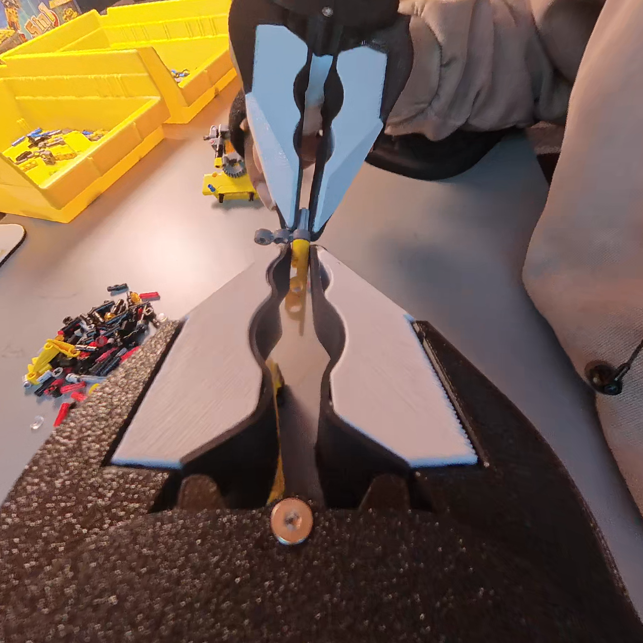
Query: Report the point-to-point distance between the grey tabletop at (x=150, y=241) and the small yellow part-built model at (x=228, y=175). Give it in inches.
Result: Around 4.0 in, point to point.
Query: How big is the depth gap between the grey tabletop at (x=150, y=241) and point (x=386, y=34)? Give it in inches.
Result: 6.7 in farther.
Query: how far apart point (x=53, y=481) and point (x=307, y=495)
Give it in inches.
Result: Estimated: 6.3 in.
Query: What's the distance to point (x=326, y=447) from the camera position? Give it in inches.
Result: 3.2 in, roughly.
